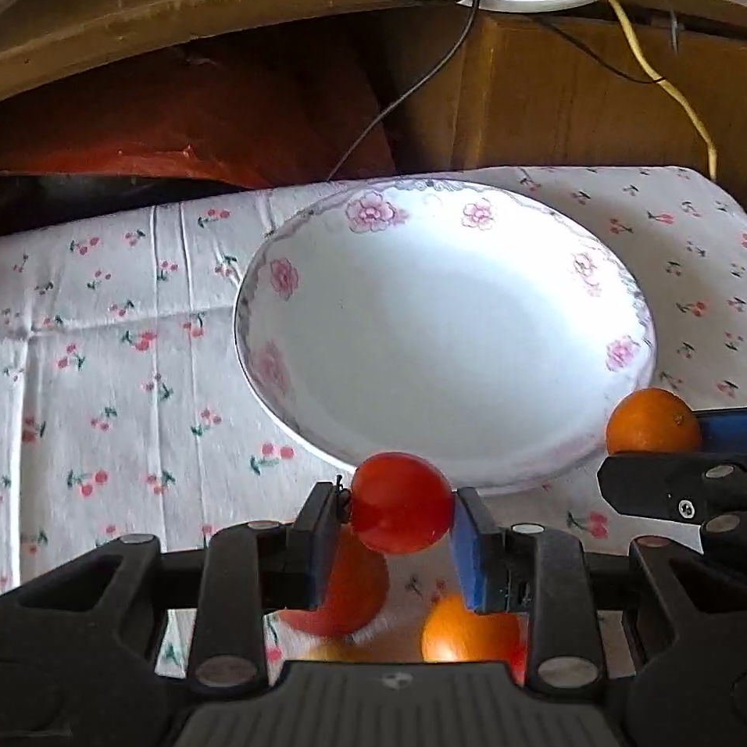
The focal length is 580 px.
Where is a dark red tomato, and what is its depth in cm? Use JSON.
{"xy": [402, 499], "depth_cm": 14.2}
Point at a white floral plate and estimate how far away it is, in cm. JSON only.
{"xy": [454, 323], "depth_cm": 27.6}
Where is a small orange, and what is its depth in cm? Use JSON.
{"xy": [649, 422], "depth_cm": 15.8}
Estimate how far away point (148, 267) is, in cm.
29.3
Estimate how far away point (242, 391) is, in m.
0.251
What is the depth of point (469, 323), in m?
0.277
